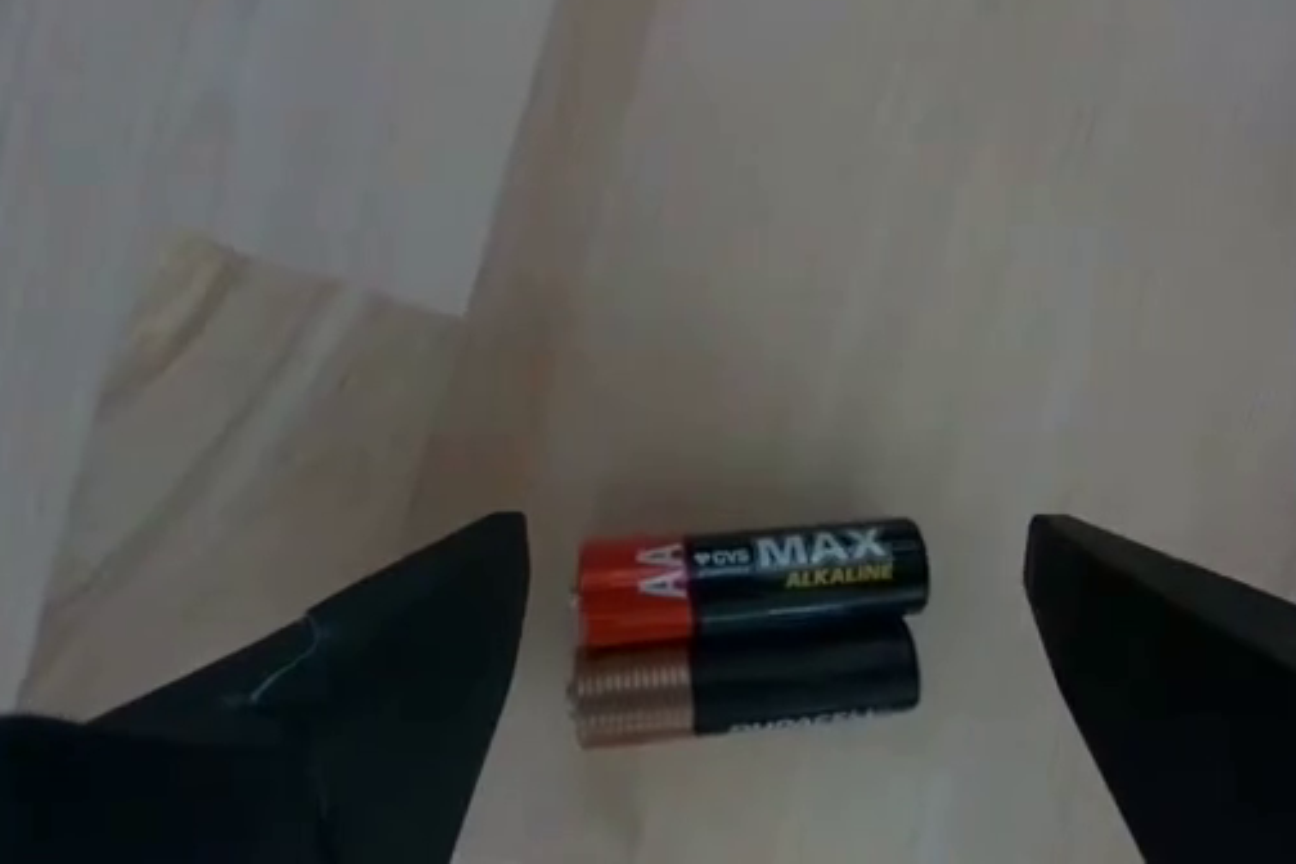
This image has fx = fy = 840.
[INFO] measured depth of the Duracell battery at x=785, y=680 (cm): 11.3
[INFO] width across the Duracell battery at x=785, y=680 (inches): 0.5
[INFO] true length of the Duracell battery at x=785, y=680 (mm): 48
